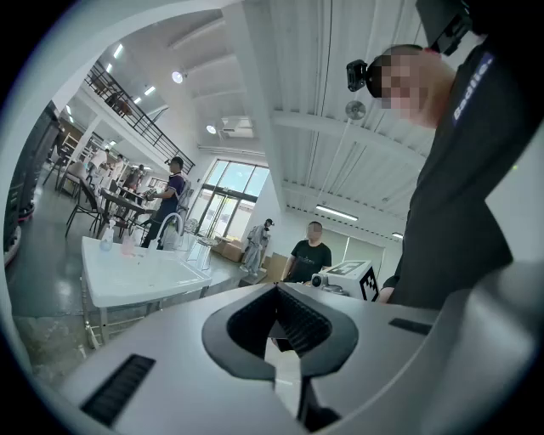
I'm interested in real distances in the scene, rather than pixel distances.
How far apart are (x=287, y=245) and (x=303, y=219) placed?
1.190 metres

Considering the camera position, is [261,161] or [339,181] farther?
[261,161]

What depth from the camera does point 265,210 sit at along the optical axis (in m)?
5.219

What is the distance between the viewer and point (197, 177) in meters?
6.042

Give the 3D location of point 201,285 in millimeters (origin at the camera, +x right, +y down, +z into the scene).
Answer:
(-465, 430, 711)

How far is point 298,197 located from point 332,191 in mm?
1237

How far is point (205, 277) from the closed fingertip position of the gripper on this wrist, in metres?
0.902

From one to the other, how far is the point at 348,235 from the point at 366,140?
4.159m

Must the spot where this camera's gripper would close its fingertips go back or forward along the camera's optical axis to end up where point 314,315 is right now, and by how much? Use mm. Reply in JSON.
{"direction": "back", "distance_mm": 43}

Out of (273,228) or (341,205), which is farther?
(273,228)

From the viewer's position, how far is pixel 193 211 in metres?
5.928

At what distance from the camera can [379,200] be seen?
246.3cm

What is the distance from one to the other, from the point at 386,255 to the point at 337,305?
6328 mm

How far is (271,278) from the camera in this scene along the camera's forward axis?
14.462 ft

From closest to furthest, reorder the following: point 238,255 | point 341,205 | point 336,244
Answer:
point 341,205
point 238,255
point 336,244

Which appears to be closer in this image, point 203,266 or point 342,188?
point 203,266

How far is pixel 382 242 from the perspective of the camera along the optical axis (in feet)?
14.213

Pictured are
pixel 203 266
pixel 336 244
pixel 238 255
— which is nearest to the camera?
pixel 203 266

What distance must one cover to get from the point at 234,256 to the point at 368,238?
16.827 feet

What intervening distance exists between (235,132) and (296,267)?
6565 millimetres

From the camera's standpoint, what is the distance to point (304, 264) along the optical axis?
1.444 metres

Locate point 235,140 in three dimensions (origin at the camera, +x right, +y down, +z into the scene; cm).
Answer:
(-201.4, -403.1, 589.4)

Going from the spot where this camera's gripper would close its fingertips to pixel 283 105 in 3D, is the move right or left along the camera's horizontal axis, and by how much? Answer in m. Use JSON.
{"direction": "right", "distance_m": 0.118}

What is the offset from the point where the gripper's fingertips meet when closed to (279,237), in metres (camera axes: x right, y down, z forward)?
(0.189, 0.676, 4.766)

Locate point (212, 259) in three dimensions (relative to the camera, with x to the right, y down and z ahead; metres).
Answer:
(-1.647, 1.095, 3.140)

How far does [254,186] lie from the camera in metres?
5.910

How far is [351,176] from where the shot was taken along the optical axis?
218.5 centimetres
